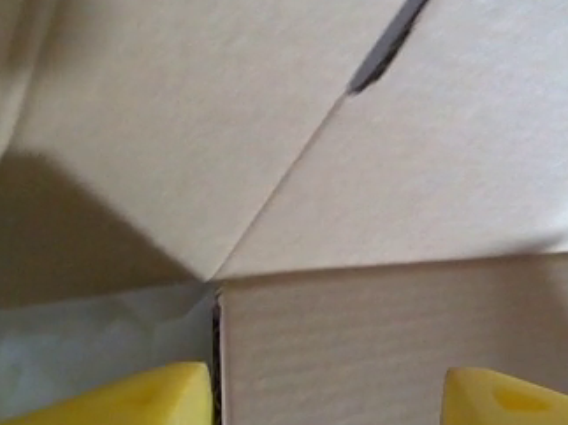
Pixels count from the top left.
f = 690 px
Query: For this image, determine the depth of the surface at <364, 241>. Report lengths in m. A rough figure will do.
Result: 0.17 m
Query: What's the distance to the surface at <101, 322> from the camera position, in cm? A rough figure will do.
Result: 15 cm
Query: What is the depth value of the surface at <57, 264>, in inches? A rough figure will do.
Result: 5 in
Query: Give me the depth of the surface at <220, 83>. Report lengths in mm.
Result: 100 mm
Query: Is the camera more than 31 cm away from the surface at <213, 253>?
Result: No
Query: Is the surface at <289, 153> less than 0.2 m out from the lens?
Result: Yes
